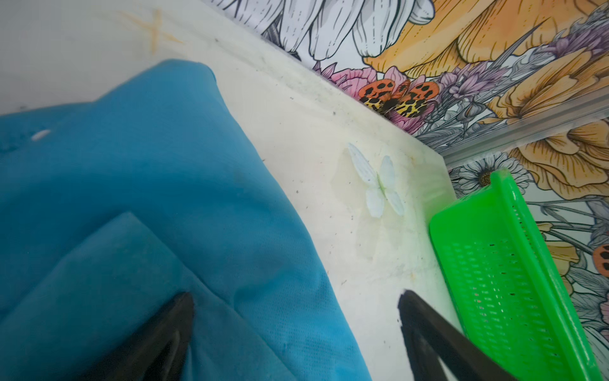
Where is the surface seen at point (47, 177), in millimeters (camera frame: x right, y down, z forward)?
(-95, -2, 81)

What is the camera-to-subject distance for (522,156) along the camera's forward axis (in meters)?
0.468

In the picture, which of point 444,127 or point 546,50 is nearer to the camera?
point 546,50

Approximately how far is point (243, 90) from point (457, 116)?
43.9cm

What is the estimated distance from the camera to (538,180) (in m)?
0.445

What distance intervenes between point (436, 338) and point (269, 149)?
0.457 feet

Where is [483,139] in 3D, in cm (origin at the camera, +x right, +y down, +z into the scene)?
(43.1, -9.8, 49.4)

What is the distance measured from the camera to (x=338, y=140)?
9.27 inches

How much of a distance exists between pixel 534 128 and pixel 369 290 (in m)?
0.533

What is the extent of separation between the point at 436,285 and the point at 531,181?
1.246ft

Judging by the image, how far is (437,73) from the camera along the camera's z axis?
313mm

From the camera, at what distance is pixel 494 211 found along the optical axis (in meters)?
0.243

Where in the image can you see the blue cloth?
[148,198]

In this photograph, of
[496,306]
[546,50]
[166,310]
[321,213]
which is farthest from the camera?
[546,50]

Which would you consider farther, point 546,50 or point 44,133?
point 546,50

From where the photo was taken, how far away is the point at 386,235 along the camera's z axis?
0.786ft

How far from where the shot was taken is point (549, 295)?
208 millimetres

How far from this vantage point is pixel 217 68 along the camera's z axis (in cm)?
15.8
